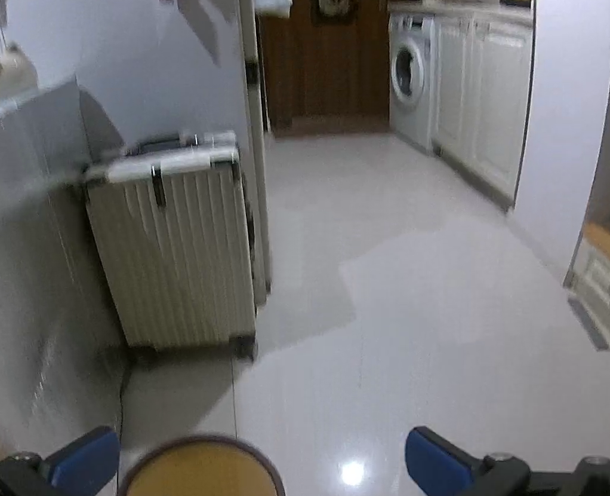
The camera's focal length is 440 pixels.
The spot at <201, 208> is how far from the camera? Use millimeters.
926 mm
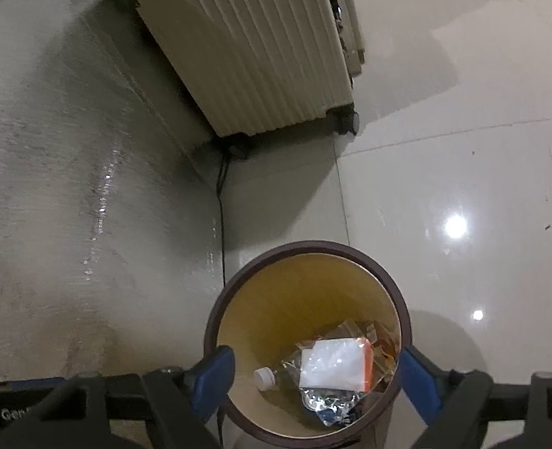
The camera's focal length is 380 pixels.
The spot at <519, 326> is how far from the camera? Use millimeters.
532 mm
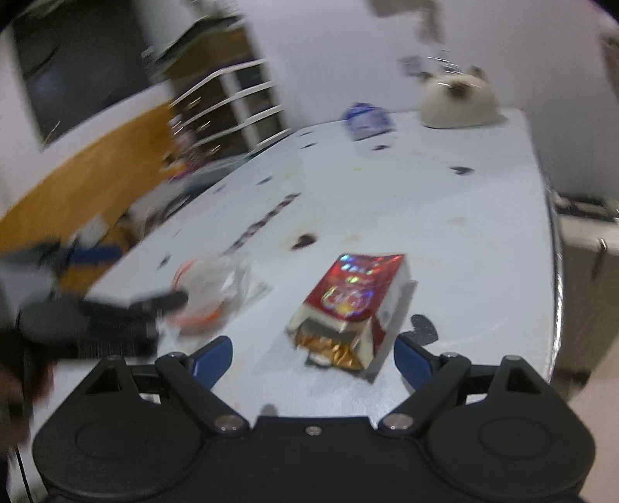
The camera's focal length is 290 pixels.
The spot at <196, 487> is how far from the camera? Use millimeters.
35 mm
